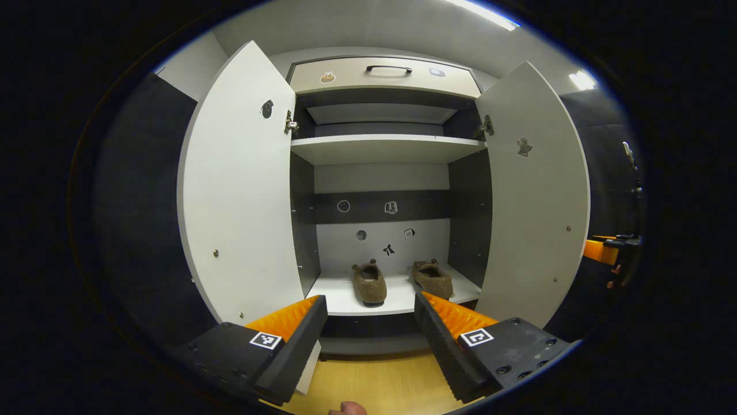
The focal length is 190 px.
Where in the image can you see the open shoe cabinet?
[386,148]

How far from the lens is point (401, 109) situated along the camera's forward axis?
50.2 centimetres

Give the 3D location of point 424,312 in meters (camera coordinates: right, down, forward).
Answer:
(0.042, 0.087, 0.114)

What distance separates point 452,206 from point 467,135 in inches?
11.94

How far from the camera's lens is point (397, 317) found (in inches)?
22.69

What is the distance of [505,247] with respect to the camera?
0.316 m

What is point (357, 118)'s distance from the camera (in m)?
0.580

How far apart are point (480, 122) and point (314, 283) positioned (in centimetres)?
75.1

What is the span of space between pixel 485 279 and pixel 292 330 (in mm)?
468

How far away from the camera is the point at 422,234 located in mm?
676

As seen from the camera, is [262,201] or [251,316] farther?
[262,201]

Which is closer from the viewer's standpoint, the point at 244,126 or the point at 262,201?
the point at 244,126

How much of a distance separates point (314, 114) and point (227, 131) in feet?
1.444

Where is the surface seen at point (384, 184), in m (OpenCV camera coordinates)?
(0.057, -0.107, 0.656)

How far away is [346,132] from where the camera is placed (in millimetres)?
635

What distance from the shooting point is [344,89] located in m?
0.369

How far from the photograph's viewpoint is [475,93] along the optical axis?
35.3 centimetres

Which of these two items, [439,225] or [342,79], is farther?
[439,225]
